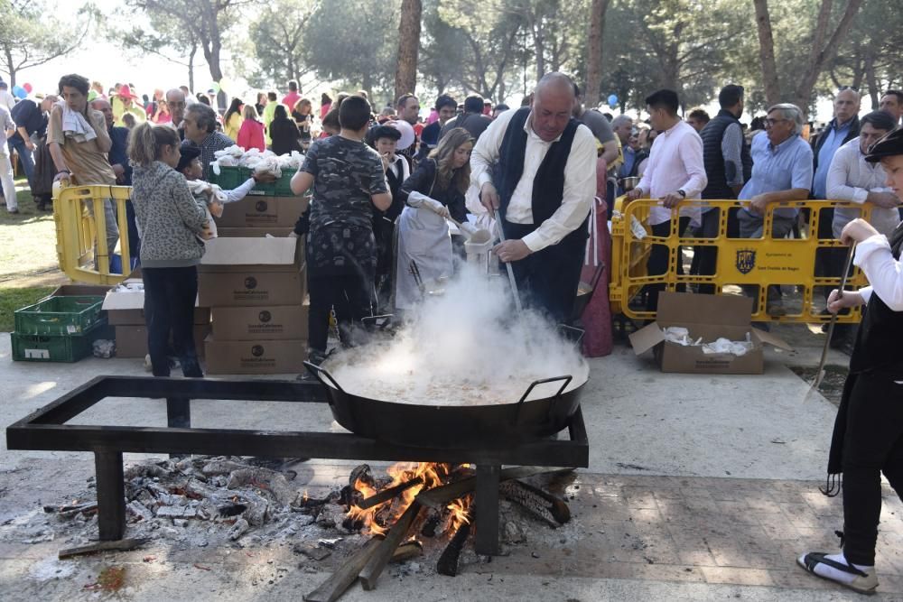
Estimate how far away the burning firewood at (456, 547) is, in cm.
321.2
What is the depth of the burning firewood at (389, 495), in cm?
346.5
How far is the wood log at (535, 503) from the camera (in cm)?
354.7
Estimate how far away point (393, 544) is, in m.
3.15
